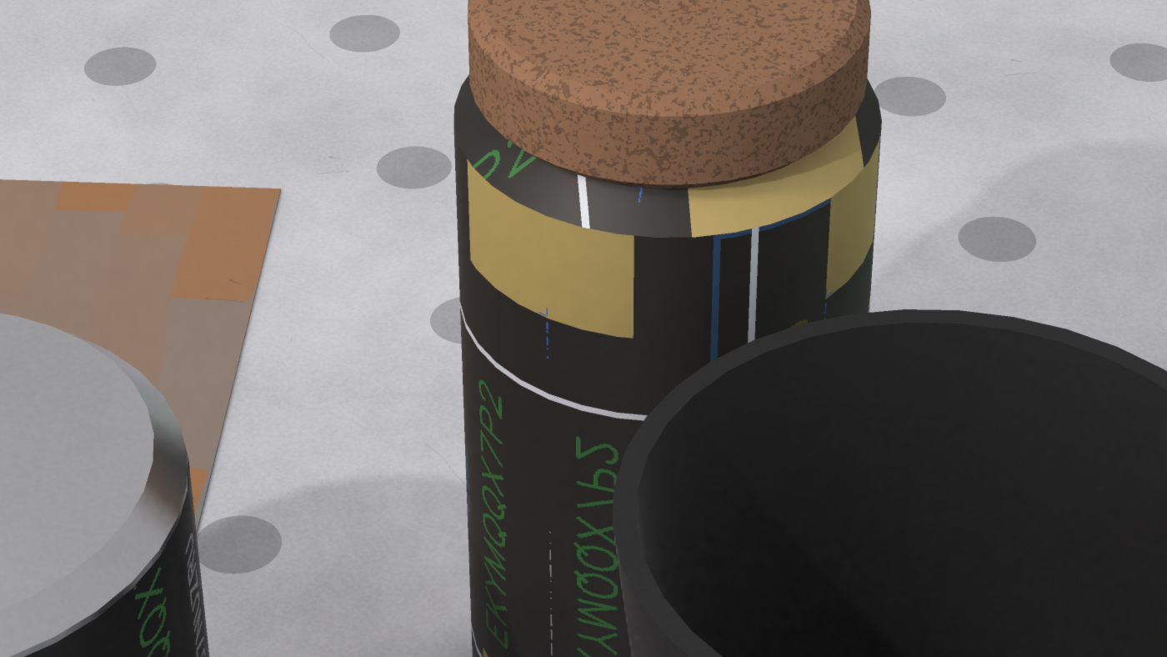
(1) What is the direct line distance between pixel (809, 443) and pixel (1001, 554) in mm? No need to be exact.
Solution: around 33 millimeters
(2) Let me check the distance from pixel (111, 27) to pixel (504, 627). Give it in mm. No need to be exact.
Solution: around 255 millimeters
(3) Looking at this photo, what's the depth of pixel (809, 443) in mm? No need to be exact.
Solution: around 422 millimeters
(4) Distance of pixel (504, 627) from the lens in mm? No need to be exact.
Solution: around 481 millimeters
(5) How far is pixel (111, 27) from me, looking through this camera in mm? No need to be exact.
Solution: around 690 millimeters
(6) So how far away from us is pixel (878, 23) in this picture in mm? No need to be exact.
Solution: around 690 millimeters
